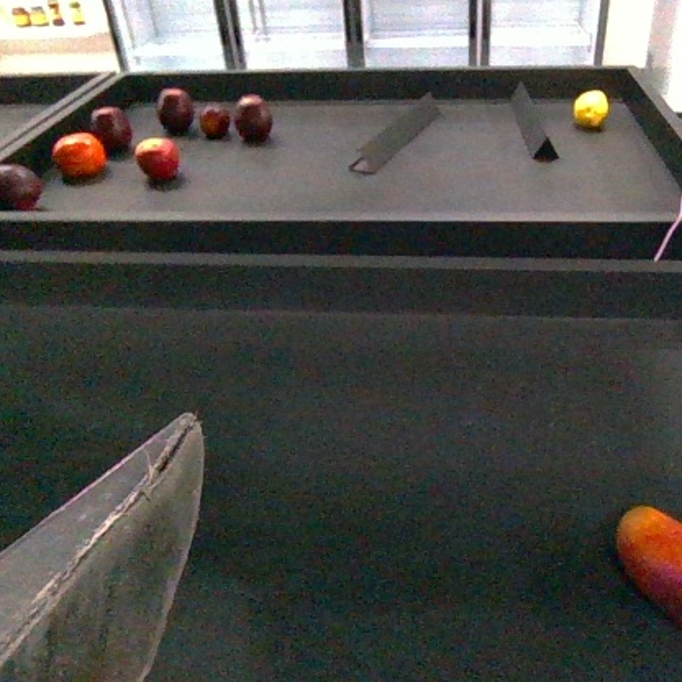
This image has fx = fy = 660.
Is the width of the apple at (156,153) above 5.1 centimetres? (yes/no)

Yes.

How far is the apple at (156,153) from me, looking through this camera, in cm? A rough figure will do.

114 centimetres.

